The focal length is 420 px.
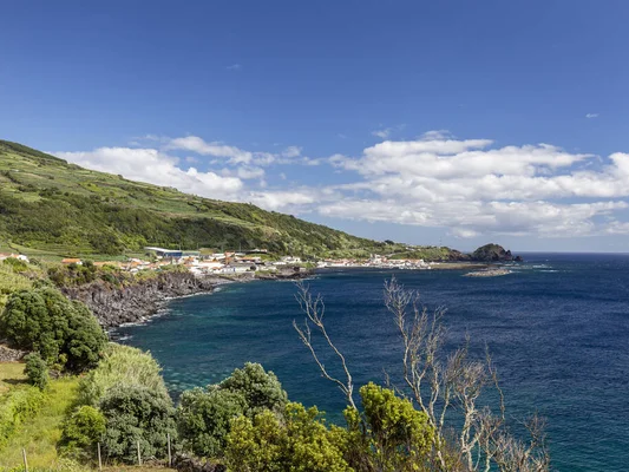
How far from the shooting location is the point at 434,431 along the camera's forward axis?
15366 mm

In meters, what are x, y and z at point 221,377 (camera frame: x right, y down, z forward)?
(-10.56, 16.08, 48.28)

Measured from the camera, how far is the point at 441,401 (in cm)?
3921

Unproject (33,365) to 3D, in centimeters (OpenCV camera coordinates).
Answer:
(-2336, 1079, 3596)

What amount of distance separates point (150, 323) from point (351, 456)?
71.2 metres

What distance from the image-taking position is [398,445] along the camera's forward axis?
51.8 ft

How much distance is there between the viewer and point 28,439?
2728cm

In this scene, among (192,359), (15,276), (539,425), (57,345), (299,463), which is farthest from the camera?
(15,276)

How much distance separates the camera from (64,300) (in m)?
49.9

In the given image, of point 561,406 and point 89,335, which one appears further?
point 89,335

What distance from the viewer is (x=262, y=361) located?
54668 millimetres

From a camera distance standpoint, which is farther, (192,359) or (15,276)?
(15,276)

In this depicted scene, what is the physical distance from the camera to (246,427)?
16.9 meters

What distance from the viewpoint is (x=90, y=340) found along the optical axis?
4491cm

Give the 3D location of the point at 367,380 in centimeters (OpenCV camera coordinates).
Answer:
(576, 1560, 4508)

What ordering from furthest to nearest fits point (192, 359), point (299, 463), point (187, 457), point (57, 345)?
point (192, 359) → point (57, 345) → point (187, 457) → point (299, 463)

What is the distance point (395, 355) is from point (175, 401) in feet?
92.8

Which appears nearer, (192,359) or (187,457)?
(187,457)

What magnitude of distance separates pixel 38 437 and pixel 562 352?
5839cm

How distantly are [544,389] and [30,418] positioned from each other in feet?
148

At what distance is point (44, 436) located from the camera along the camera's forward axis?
91.7 ft

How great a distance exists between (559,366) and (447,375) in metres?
41.2

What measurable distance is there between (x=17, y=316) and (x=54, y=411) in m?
16.3
